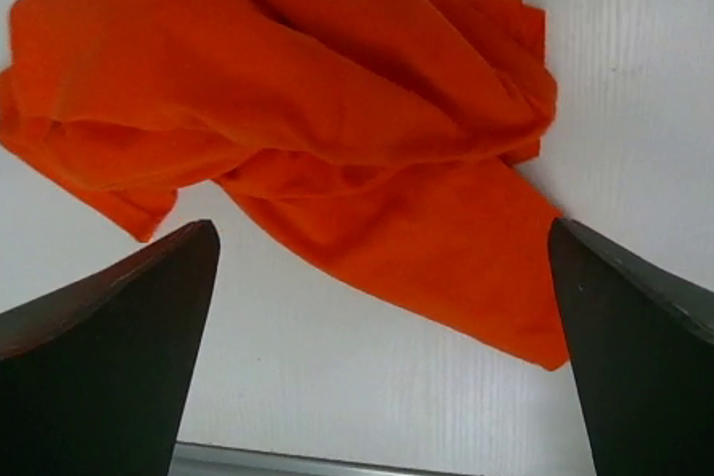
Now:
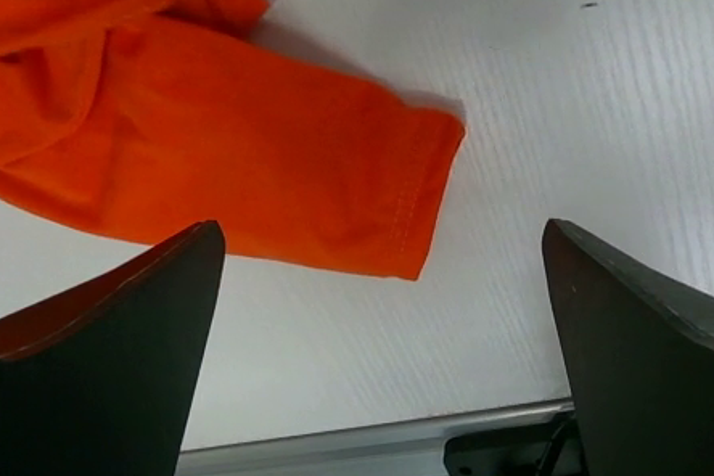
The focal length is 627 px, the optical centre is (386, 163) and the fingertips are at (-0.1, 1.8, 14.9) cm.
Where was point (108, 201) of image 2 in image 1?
[351, 250]
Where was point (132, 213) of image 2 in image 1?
[365, 264]
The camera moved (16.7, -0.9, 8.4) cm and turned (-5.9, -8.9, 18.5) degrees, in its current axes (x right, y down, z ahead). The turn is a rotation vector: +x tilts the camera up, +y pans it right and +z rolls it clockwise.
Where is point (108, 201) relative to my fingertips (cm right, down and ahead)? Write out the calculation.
Match in image 1: (351, 250)
Lens distortion: small
Corrected for the turn = (351, 250) rotated by (5.9, 8.9, -18.5) degrees = (466, 177)
Shift in x = 466 - 108 = 358 px
Pixels from centre = 466 - 386 = 80 px
Depth = (focal length * move right - pixels from centre * move ahead) / shift = (627 * 16.7 - 80 * 8.4) / 358 = (10470.9 - 672) / 358 = 9798.9 / 358 = 27.4 cm
Right of the camera = (x - centre x) * depth / focal length = (108 - 386) * 27.4 / 627 = -12.1 cm
Down from the camera = (y - centre y) * depth / focal length = (201 - 163) * 27.4 / 627 = 1.7 cm
Offset = (right, down, depth) - fingertips = (-12.1, 1.7, 27.4) - (-0.1, 1.8, 14.9) = (-12.0, -0.1, 12.5) cm
Would closing now pinch that exact spot? no
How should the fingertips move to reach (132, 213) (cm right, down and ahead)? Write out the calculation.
Match in image 1: (365, 264)
Lens distortion: small
Corrected for the turn = (365, 264) rotated by (5.9, 8.9, -18.5) degrees = (484, 186)
Shift in x = 484 - 132 = 352 px
Pixels from centre = 484 - 386 = 98 px
Depth = (focal length * move right - pixels from centre * move ahead) / shift = (627 * 16.7 - 98 * 8.4) / 352 = (10470.9 - 823.2) / 352 = 9647.7 / 352 = 27.4 cm
Right of the camera = (x - centre x) * depth / focal length = (132 - 386) * 27.4 / 627 = -11.1 cm
Down from the camera = (y - centre y) * depth / focal length = (213 - 163) * 27.4 / 627 = 2.2 cm
Offset = (right, down, depth) - fingertips = (-11.1, 2.2, 27.4) - (-0.1, 1.8, 14.9) = (-11.0, 0.4, 12.5) cm
Would closing now pinch that exact spot? no
